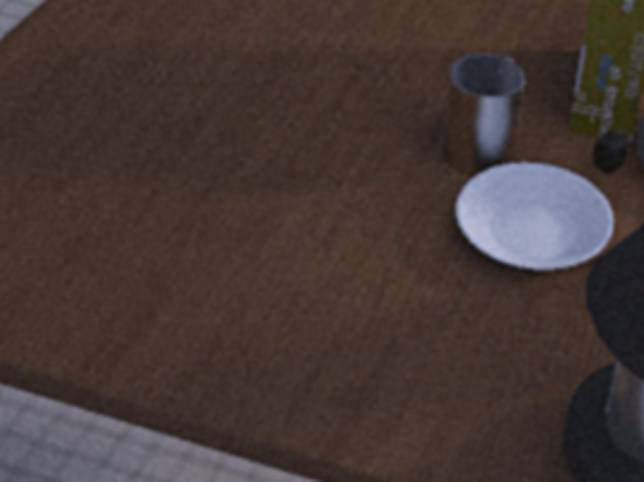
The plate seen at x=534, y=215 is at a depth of 1162mm.
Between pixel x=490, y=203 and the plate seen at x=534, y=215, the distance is 41mm.
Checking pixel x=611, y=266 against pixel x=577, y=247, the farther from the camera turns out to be pixel x=577, y=247.
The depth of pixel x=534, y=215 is 1162mm.
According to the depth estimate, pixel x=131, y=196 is 1186mm from the camera.
